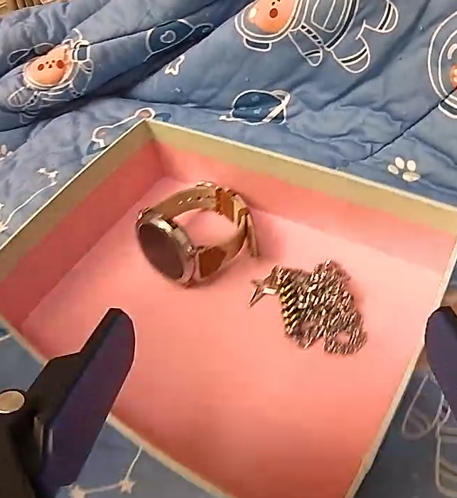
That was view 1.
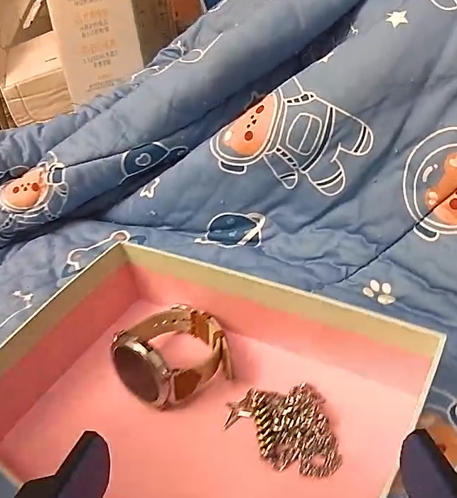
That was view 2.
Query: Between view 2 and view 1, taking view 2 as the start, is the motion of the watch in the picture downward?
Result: no
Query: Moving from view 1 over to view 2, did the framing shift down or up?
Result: up
